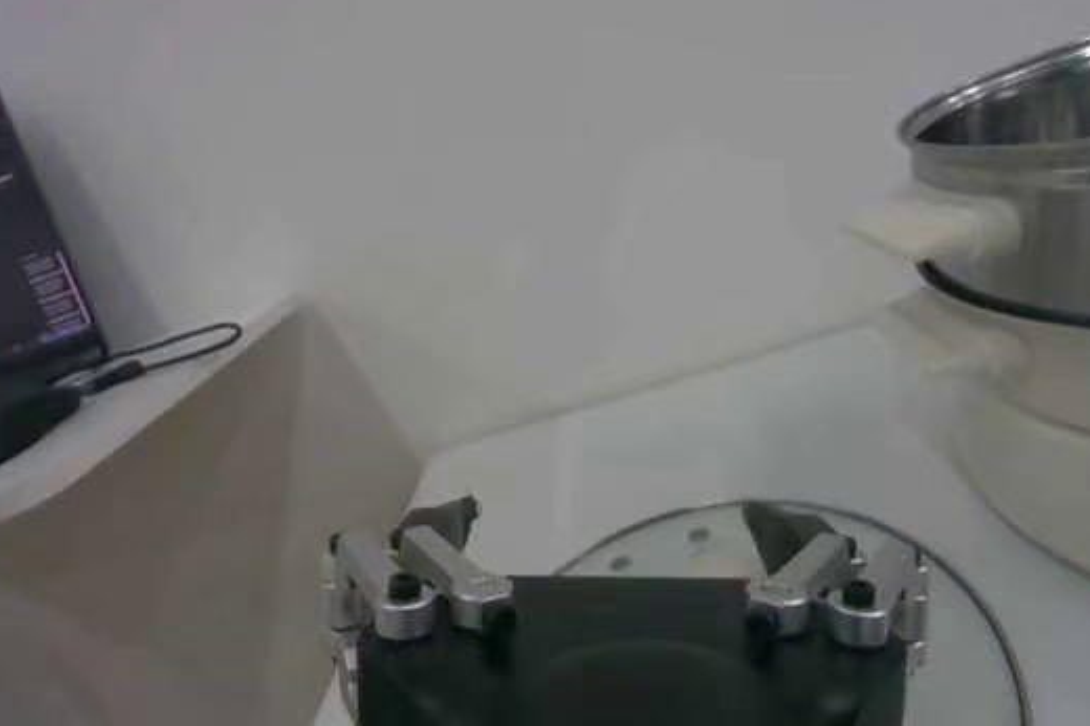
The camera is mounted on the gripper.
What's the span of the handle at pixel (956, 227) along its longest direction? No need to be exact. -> about 0.07 metres
